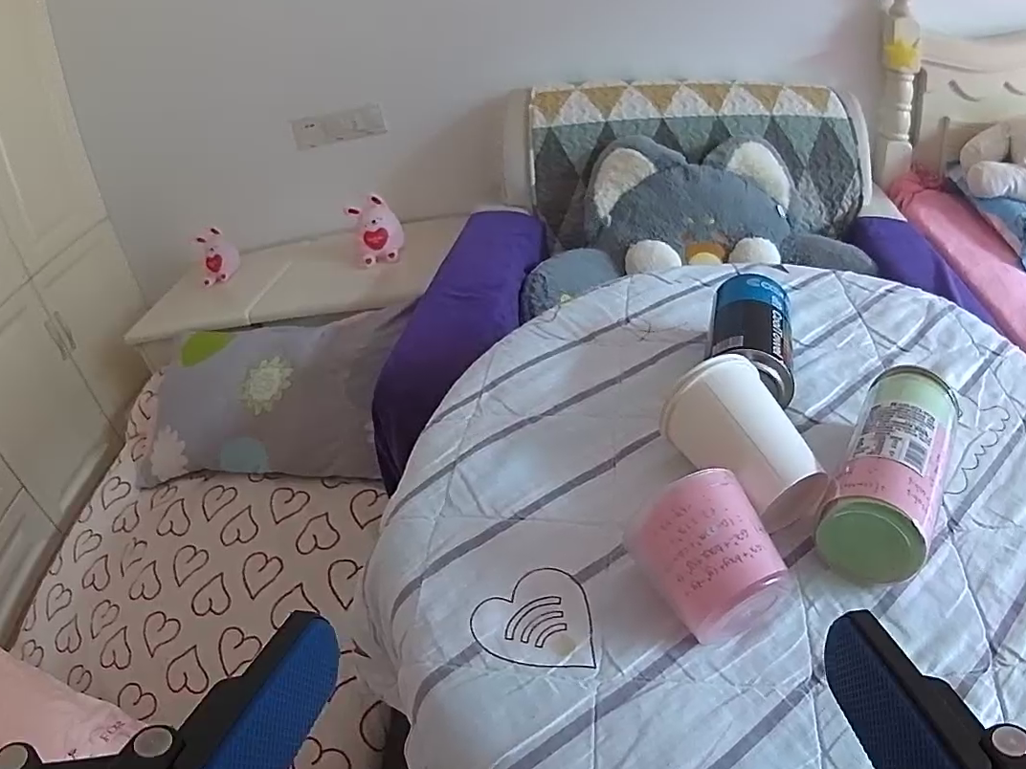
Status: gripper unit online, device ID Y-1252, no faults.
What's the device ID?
The device ID is Y-1252.

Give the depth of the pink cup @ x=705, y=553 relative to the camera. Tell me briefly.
Looks like 0.267 m.

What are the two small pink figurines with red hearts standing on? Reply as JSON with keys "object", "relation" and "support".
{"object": "two pink figurines", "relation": "on", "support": "white cabinet top"}

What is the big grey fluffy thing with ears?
It's a large plush toy animal.

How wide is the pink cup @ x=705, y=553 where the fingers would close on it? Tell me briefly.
About 0.061 m, judging by the image.

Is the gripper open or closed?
It's open.

